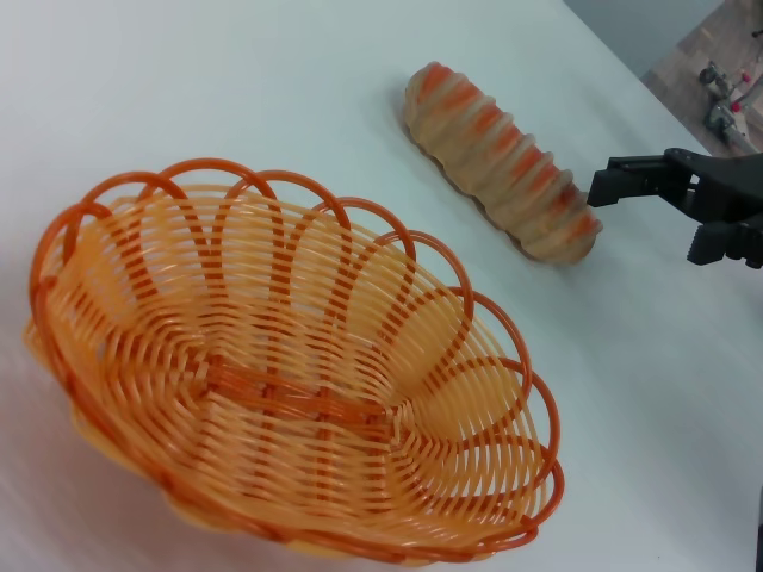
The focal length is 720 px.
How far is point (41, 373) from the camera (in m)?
0.212
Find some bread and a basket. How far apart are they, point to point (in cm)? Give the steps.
Bread: at (501, 161), depth ≈ 38.3 cm
Basket: at (144, 287), depth ≈ 22.4 cm
Offset in the image plane ≈ 15.3 cm
Depth offset = 38.3 − 22.4 = 15.9 cm
Distance = √(offset in the image plane² + depth offset²) = √(15.3² + 15.9²) = 22.1 cm
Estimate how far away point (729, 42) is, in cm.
298.9
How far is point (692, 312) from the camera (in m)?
0.486
